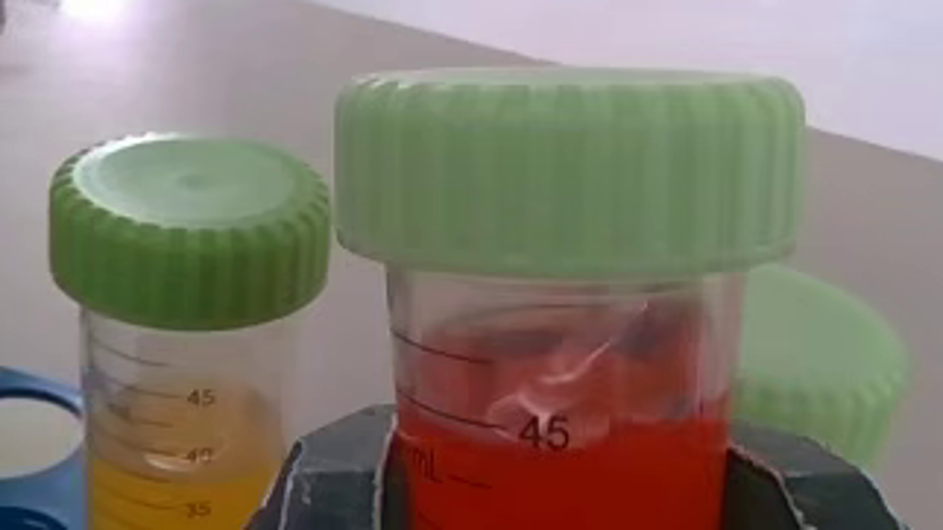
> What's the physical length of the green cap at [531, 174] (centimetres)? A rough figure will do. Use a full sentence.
The physical length of the green cap at [531, 174] comes to roughly 3 cm.
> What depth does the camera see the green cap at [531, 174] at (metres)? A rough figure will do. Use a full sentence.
The green cap at [531, 174] lies at roughly 0.07 m from the camera.
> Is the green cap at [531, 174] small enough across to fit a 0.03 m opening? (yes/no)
yes
